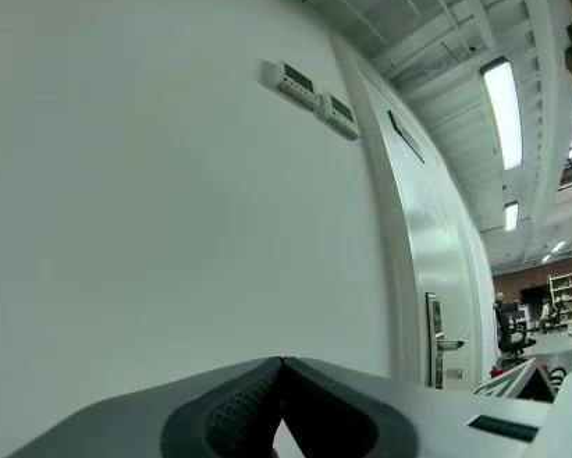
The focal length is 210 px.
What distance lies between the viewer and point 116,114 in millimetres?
151

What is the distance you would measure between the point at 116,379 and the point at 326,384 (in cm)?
13.6

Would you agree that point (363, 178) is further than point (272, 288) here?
Yes

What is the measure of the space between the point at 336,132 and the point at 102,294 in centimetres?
41.9

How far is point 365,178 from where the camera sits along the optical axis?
0.40 m

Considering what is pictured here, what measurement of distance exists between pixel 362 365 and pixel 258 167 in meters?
0.28

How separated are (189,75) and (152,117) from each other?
0.09m

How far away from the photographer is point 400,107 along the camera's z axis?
989 mm

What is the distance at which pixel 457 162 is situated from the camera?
210.7cm

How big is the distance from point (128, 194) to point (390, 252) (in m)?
0.40

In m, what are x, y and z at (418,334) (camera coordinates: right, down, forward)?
(0.232, 0.177, 0.302)

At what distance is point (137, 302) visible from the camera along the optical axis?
12.1 cm

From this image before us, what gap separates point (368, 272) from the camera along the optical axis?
0.992ft

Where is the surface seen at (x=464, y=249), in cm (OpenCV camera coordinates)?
(108.5, 9.7, 106.3)

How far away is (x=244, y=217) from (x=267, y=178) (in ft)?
0.20

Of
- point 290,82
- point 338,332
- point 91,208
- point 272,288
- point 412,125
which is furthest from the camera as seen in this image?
point 412,125

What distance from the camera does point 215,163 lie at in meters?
0.20

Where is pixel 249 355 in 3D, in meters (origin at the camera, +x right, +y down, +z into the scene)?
(-0.030, 0.106, 0.155)

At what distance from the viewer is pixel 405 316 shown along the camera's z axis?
325 millimetres

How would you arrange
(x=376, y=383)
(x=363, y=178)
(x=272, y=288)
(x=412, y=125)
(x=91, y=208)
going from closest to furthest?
(x=376, y=383) → (x=91, y=208) → (x=272, y=288) → (x=363, y=178) → (x=412, y=125)

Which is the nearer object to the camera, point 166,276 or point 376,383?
point 376,383

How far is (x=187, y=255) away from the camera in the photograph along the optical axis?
0.506 feet

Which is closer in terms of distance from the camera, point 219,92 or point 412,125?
point 219,92
